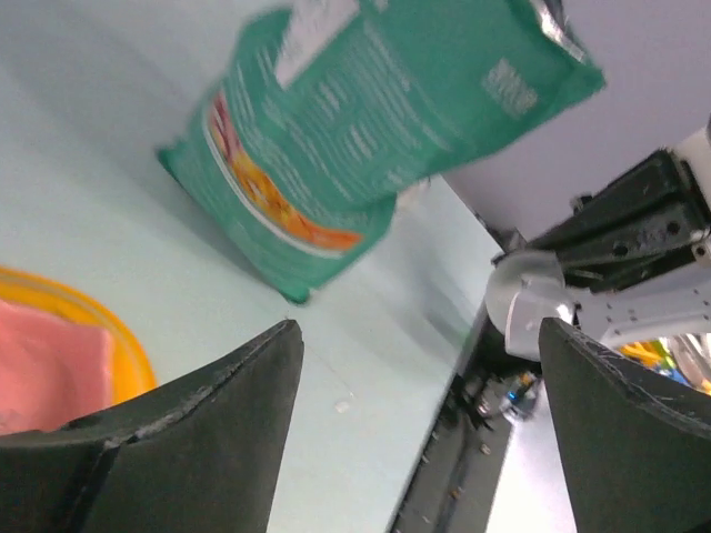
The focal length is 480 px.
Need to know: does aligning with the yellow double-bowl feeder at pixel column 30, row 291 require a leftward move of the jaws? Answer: Yes
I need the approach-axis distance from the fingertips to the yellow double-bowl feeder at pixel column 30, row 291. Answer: About 4.3 inches
